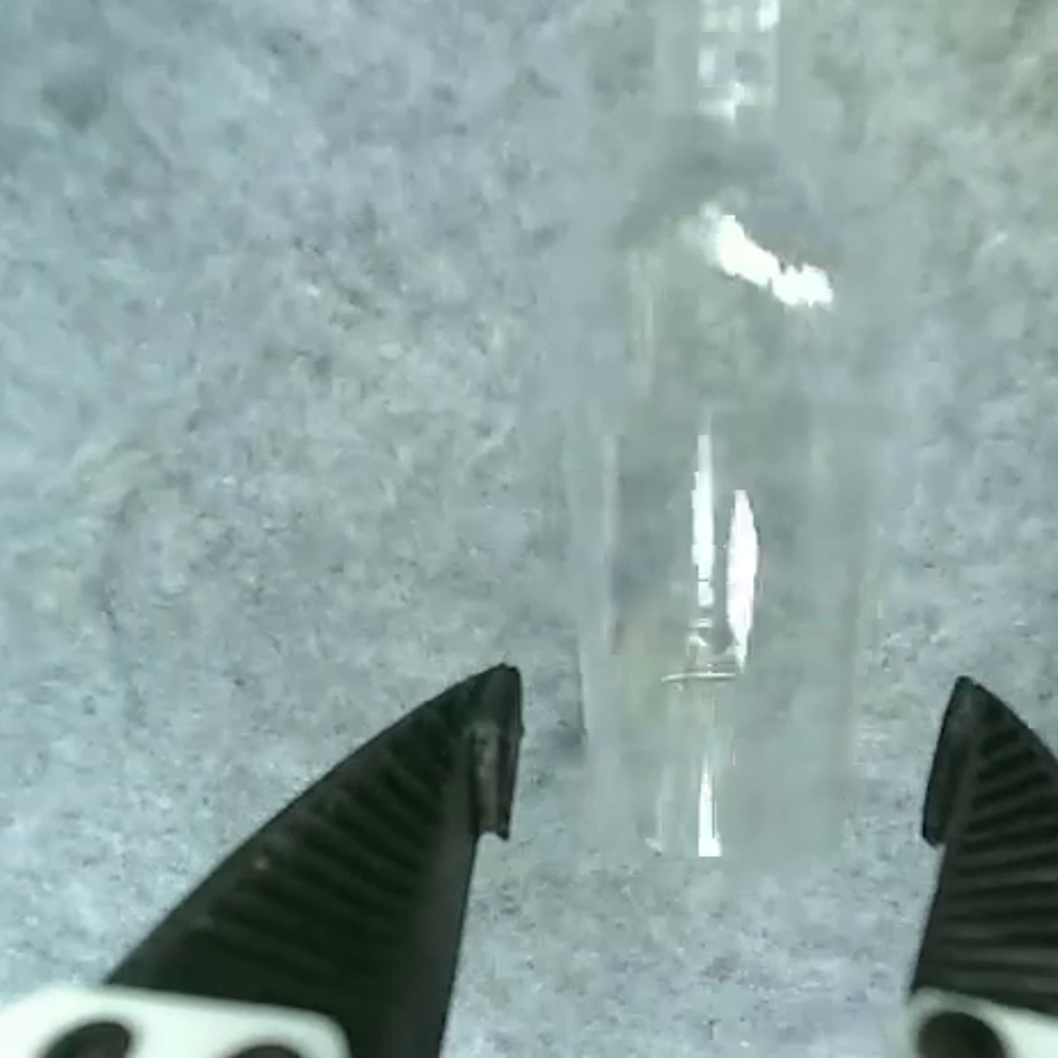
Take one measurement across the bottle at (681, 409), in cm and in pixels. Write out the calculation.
Physical span ≈ 4.9 cm
Endpoints: (565, 406), (885, 415)
Span in the image = sqrt((885 - 565)^2 + (415 - 406)^2) = 320 px
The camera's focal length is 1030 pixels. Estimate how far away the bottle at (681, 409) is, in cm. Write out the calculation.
Distance from the camera = focal length * physical span / span in the image = 1030 * 4.9 / 320 = 15.8 cm
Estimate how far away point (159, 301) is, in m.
0.157
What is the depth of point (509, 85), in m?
0.140
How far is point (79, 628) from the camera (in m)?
0.185
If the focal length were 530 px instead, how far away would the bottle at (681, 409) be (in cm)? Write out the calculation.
Distance from the camera = focal length * physical span / span in the image = 530 * 4.9 / 320 = 8.1 cm
